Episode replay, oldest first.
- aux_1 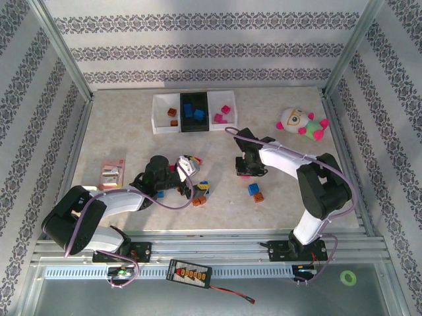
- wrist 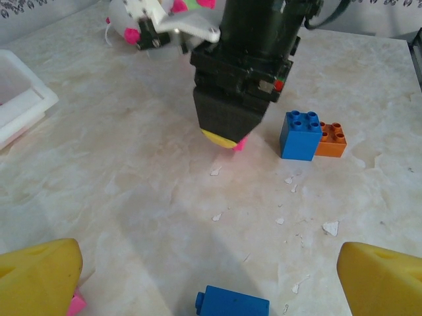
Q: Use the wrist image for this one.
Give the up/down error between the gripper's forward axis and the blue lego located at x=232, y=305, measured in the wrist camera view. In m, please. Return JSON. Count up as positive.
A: {"up_m": -0.070}
